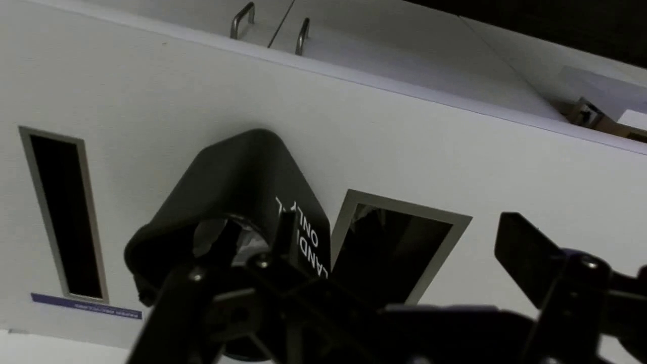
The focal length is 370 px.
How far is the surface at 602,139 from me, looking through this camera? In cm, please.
approx. 40.8 cm
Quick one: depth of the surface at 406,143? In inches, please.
approx. 16.2 in
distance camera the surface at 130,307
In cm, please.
approx. 61.6 cm
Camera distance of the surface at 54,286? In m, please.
approx. 0.588 m
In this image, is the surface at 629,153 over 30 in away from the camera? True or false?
false
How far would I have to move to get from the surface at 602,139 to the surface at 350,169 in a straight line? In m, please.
approx. 0.279 m
